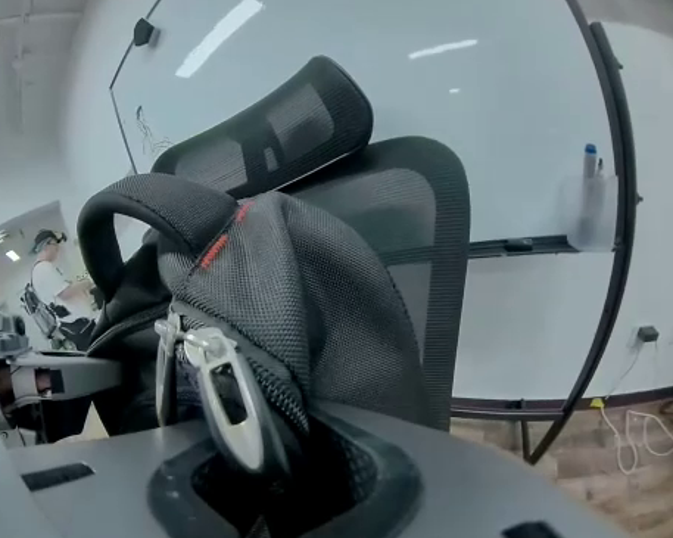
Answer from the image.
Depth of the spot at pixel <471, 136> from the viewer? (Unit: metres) approximately 0.291 m
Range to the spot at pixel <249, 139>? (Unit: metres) approximately 0.306 m
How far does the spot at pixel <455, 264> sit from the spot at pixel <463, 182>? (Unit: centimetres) approximately 10.4 cm
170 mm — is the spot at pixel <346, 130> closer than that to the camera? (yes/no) no
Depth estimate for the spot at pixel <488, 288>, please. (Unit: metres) approximately 0.425 m
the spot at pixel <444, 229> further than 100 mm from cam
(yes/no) yes
